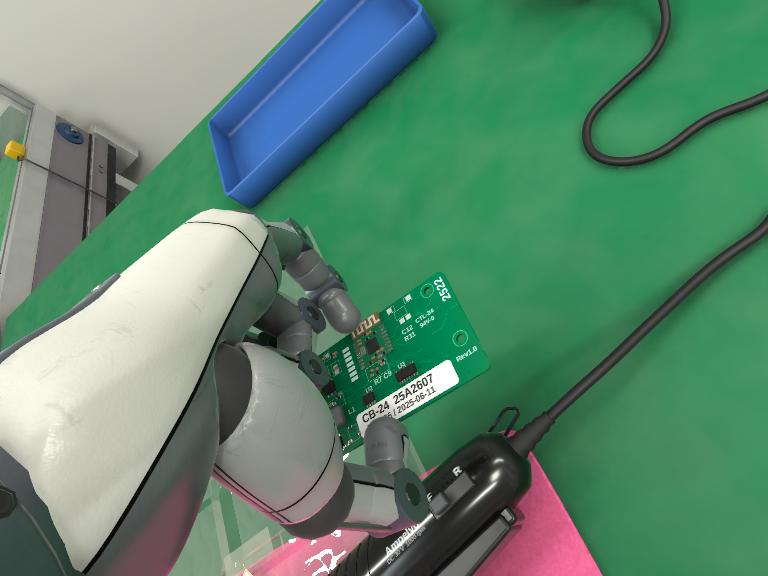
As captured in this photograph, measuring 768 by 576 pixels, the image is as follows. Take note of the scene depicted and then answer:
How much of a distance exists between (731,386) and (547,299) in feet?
0.29

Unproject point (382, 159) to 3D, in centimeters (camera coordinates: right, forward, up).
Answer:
(-0.1, 36.2, 10.2)

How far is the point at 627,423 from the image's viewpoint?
210 millimetres

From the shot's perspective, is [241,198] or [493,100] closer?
[493,100]

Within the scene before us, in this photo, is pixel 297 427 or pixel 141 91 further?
pixel 141 91

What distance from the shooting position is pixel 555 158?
278 mm

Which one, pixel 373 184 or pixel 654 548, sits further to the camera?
pixel 373 184

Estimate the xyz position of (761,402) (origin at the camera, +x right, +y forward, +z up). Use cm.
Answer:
(15.5, 18.7, -4.7)

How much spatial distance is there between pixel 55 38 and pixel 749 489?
1.39 m

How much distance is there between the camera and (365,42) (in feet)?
1.40

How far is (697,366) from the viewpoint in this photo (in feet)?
0.67

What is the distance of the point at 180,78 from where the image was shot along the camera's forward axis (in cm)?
118.5

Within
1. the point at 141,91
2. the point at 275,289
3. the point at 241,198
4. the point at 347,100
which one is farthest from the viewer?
the point at 141,91

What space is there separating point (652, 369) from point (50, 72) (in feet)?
4.51

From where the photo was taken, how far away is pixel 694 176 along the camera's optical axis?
0.758 ft

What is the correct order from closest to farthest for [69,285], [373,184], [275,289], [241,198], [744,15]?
[275,289] → [744,15] → [373,184] → [241,198] → [69,285]

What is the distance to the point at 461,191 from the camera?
309 millimetres

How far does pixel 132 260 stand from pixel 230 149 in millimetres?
184

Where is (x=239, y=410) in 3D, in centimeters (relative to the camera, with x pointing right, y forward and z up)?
(-3.0, 9.4, -2.5)

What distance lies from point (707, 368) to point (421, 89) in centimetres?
27.8

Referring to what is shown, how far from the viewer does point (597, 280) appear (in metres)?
0.24

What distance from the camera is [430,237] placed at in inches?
12.19

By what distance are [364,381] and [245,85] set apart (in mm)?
402
